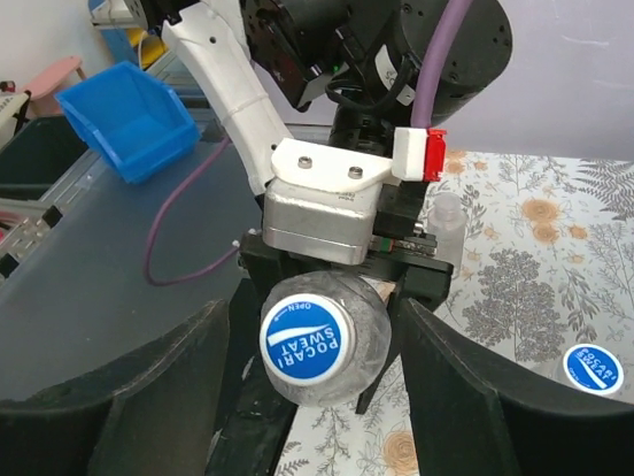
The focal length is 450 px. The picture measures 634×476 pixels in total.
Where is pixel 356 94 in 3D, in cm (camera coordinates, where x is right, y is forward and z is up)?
(2.2, 25.6, 8.0)

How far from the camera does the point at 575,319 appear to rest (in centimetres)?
48.2

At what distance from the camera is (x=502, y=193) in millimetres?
629

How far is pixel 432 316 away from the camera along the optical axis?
123 millimetres

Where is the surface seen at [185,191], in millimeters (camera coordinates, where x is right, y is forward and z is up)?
(-219, 754, 77)

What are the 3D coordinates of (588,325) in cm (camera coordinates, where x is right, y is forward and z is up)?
(29.0, 47.4, -9.4)

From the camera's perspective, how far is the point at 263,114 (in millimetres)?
470

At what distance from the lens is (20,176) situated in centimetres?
118.9

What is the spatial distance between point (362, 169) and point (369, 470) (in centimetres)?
34.0

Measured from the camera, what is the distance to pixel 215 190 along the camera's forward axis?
2.435 ft

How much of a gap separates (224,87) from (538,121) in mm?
488

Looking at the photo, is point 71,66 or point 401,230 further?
point 71,66

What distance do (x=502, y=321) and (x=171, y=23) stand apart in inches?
18.00

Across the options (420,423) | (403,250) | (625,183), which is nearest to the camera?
(420,423)

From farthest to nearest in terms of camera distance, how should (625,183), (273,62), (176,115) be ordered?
(176,115) > (625,183) > (273,62)

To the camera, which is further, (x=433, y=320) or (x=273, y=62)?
(x=273, y=62)

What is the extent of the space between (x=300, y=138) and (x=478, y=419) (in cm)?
76.0

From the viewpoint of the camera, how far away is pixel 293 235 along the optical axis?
0.556 ft

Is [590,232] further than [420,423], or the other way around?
[590,232]

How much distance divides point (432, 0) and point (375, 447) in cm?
37.9

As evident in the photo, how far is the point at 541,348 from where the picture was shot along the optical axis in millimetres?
465

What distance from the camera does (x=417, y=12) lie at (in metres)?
0.202

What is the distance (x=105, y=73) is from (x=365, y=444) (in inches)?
31.50
